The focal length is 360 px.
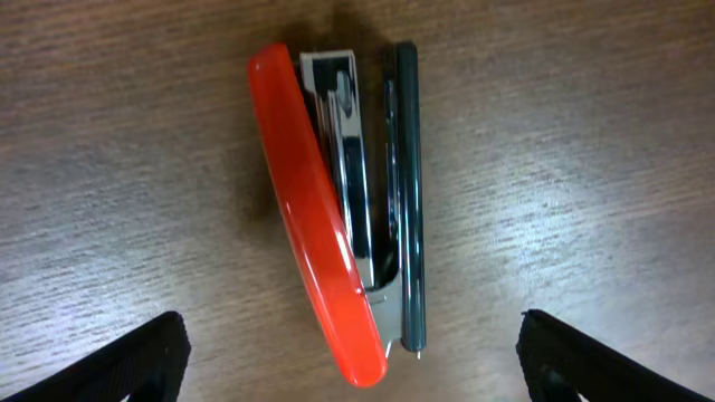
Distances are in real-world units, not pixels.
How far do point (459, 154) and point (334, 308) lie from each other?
61 mm

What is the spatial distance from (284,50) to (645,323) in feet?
0.590

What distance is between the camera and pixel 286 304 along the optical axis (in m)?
0.128

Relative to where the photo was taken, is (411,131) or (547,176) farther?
(547,176)

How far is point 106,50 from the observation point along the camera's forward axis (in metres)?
0.092

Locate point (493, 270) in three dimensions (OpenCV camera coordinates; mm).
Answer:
(50, 25, 134)

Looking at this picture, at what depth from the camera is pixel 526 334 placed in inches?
3.67

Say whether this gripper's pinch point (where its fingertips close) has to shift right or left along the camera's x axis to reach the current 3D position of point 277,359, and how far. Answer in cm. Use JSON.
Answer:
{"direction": "left", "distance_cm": 3.0}

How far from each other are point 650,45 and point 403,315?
11.2 centimetres

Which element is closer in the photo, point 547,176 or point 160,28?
point 160,28

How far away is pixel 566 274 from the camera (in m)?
0.139

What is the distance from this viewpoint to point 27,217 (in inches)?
4.13

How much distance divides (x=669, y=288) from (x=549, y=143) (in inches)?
3.63

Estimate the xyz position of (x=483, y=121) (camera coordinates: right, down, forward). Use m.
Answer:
(0.038, -0.025, 0.112)

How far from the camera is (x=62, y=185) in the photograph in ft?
0.338

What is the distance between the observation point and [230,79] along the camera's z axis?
0.098m

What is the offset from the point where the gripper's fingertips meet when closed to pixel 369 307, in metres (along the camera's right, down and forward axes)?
(0.004, -0.002, 0.012)

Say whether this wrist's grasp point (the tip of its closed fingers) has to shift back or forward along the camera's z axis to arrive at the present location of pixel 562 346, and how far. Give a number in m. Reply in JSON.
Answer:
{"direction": "back", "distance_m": 0.018}

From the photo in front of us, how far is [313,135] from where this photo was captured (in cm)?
8.9

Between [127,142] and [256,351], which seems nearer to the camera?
[127,142]

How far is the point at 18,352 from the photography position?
12.1cm

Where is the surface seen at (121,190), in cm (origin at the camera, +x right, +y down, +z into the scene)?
(-7.0, -0.3, 10.5)

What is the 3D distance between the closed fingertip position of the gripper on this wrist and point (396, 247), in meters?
0.026

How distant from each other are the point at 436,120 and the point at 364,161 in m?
0.030

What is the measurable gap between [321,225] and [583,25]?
0.313 feet
